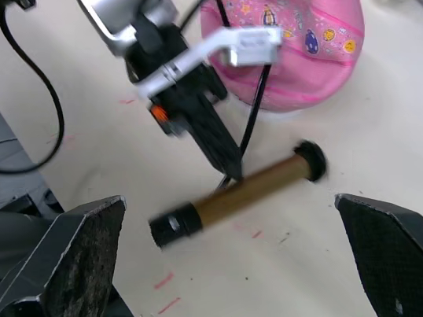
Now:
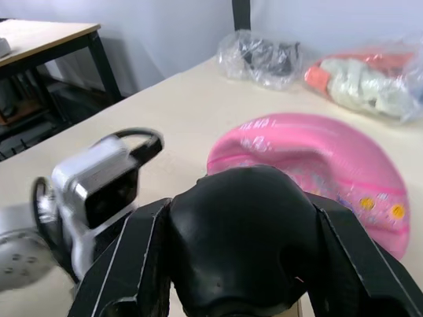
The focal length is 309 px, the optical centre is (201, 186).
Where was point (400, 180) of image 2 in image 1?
[361, 22]
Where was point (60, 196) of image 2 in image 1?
out of view
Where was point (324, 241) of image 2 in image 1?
on the gripper
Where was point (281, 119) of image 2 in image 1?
out of view
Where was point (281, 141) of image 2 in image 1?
out of view
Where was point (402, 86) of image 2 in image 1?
out of view
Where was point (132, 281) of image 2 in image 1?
on the gripper
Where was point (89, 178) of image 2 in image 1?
out of view
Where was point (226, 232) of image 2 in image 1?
moved
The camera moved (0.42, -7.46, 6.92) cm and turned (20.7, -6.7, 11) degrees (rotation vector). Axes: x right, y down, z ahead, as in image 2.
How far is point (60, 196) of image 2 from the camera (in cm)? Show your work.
Same point in image 1: out of view, so can't triangulate
Estimated depth ≈ 19.7 cm
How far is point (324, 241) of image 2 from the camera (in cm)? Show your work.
Same point in image 1: it moves with the camera, so can't triangulate
Estimated depth ≈ 7.2 cm
